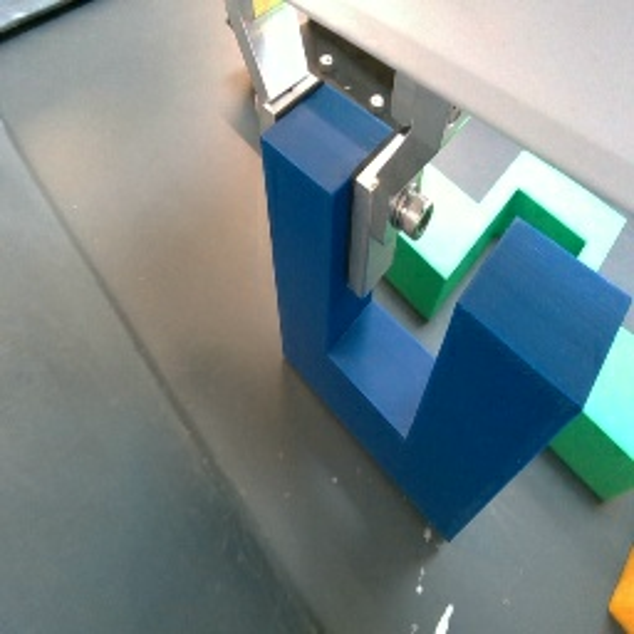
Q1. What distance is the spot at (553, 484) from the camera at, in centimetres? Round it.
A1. 18 centimetres from the camera.

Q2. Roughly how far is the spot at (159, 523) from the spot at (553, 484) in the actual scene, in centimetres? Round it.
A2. About 17 centimetres, straight-line.

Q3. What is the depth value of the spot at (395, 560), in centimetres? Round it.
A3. About 17 centimetres from the camera.

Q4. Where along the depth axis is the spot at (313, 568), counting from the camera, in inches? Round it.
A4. I'd estimate 6 inches.

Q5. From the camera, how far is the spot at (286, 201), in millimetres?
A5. 126 millimetres or so.

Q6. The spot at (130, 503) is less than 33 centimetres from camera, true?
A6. yes

